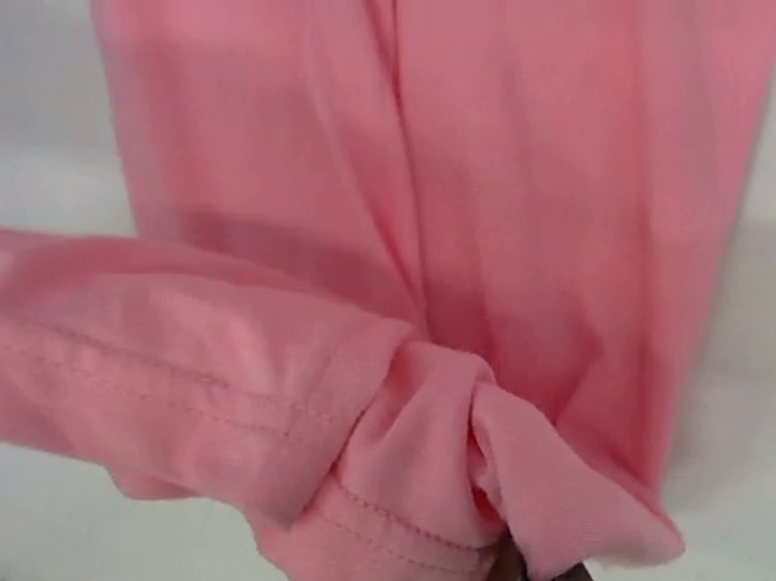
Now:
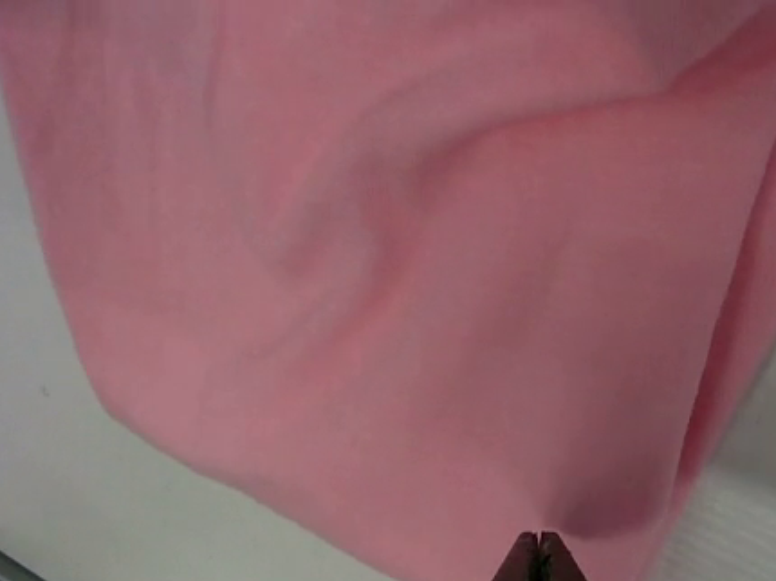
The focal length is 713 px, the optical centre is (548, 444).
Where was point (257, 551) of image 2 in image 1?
hidden
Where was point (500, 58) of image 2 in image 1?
out of view
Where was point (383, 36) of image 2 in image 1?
out of view
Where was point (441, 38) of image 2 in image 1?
out of view
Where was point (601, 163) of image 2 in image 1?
out of view
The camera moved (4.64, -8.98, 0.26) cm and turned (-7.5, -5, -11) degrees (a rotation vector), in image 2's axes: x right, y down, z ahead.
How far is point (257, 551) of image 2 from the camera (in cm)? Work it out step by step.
In image 1: hidden, so can't triangulate
Depth: about 26.8 cm
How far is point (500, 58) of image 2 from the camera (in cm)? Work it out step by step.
In image 1: out of view, so can't triangulate
Depth: about 12.8 cm
